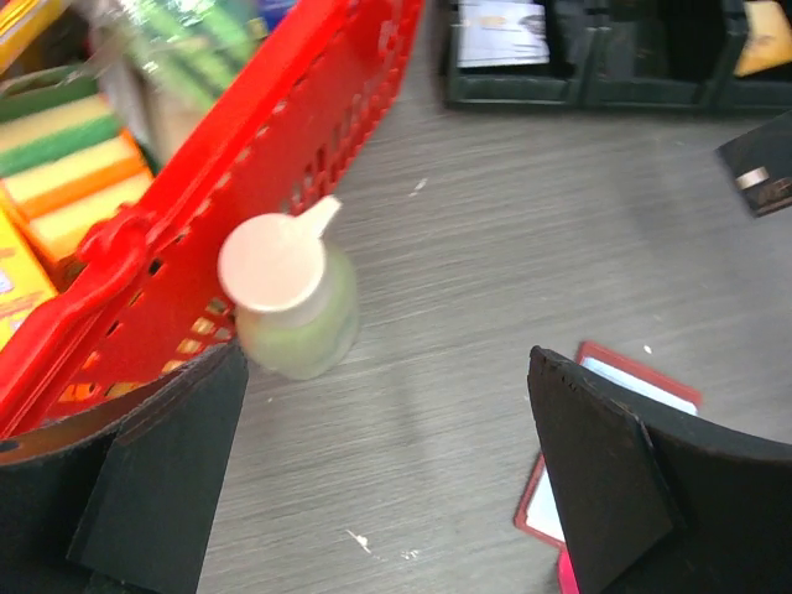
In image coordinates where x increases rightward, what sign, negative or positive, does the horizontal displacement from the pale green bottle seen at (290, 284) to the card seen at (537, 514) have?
positive

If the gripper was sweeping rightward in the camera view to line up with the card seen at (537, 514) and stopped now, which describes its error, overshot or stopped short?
stopped short

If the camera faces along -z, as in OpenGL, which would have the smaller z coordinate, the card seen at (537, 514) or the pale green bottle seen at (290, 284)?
the card

